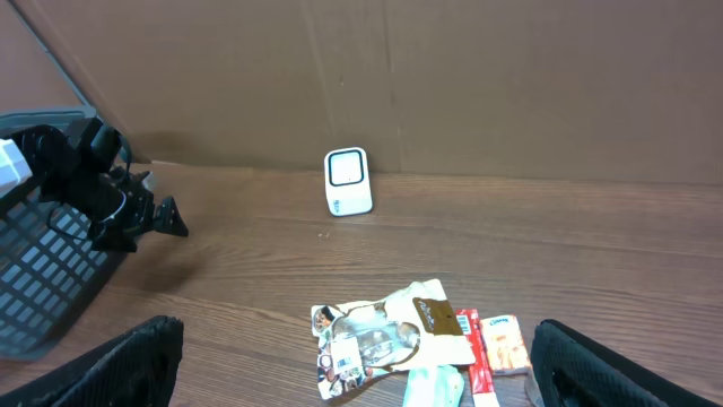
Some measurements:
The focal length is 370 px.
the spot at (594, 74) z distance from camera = 58.2 cm.
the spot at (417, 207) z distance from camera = 75.7 cm.
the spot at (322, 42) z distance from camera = 66.6 cm.
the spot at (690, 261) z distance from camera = 57.4 cm.
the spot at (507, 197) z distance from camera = 73.6 cm.
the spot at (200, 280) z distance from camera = 71.3 cm.
